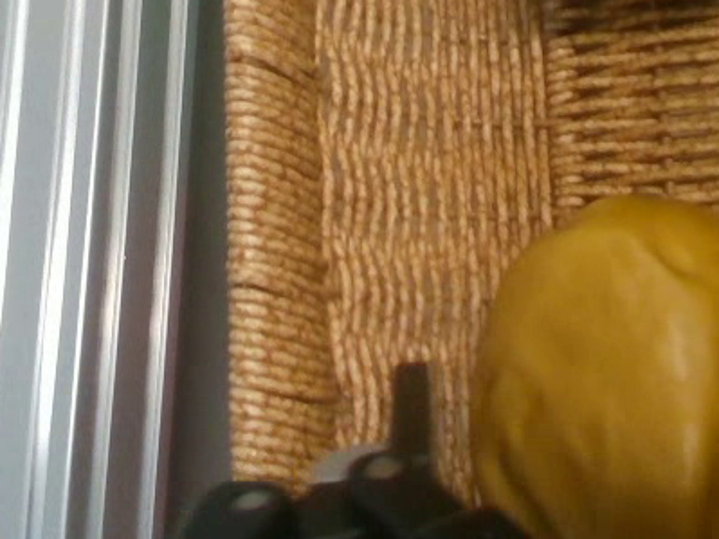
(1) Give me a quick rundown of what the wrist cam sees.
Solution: The view looks into a woven tan basket with a smooth, rounded mustard-yellow object on the right. Dark gripper parts poke in at the bottom edge, out of focus. A ridged silvery metal surface runs down the left side, outside the basket.
(2) Farther one, point (x=60, y=435) or the point located at (x=629, y=374)? Tell me briefly.
Solution: Point (x=60, y=435) is the more distant one.
(3) how far is point (x=680, y=529) from the point located at (x=629, y=374) in real life
Tell me briefly.
Solution: Somewhere around 2.6 cm.
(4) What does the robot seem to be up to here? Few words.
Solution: Probably picking from or placing into a container
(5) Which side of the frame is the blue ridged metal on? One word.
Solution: Left, but it's silver.
(6) What depth would a depth sensor at the camera report for point (x=680, y=529)? Tell me briefly.
Solution: The depth is 17.9 cm.
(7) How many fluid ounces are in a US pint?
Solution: There are 16 US fluid ounces in a US pint.
(8) how far away is point (x=568, y=456) from point (x=646, y=300)
Tell me briefly.
Solution: Around 3.0 cm.
